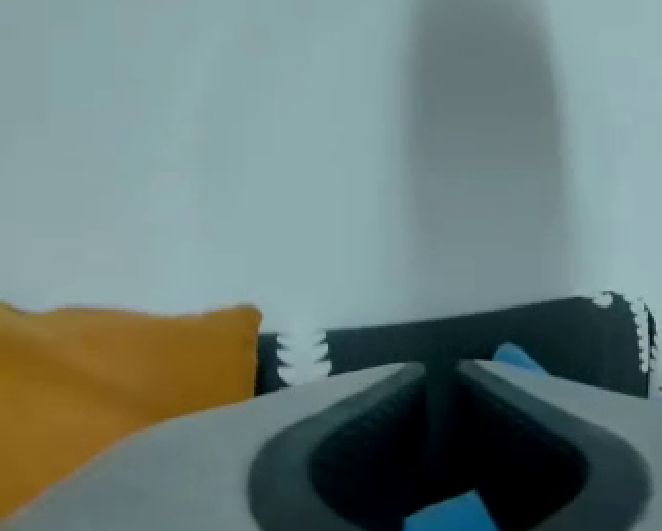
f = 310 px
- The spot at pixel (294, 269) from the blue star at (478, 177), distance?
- not in frame
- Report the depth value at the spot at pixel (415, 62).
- roughly 0.26 metres
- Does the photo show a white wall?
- yes
